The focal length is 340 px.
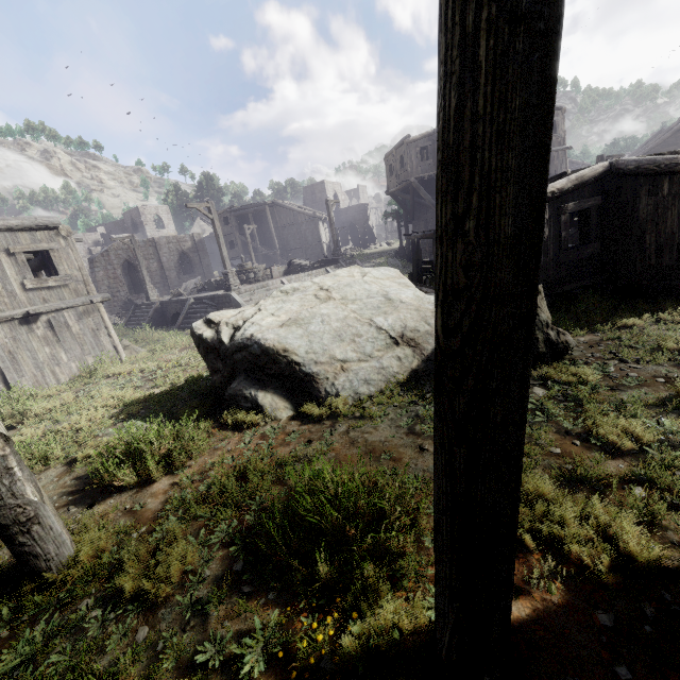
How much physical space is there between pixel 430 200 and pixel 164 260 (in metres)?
31.3

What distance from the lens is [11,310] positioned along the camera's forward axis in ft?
36.6

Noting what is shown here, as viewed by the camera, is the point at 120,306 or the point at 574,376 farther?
the point at 120,306

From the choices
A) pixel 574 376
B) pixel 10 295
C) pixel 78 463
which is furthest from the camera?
pixel 10 295

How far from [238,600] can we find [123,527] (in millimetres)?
2162

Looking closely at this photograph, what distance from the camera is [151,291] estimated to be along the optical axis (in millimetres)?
24781

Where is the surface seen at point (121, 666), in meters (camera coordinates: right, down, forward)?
(-1.63, 2.44, 2.54)

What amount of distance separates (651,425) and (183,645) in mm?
5516

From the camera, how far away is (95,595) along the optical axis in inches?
134

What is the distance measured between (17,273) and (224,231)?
108 ft

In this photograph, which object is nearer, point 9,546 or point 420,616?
point 420,616

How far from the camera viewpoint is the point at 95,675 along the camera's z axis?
8.43 ft

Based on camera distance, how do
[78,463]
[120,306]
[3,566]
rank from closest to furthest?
[3,566] → [78,463] → [120,306]

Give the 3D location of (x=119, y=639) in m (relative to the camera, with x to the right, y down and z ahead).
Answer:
(-1.89, 2.56, 2.91)

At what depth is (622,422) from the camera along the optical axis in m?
4.16

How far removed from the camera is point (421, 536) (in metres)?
3.35

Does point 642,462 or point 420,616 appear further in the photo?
point 642,462

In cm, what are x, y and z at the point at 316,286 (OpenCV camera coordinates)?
(-61, -137, 871)

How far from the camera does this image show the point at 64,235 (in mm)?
12180

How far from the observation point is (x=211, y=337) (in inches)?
291

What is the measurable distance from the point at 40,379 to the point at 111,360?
2185mm

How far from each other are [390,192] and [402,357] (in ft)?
85.8

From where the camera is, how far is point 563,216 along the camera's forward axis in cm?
915
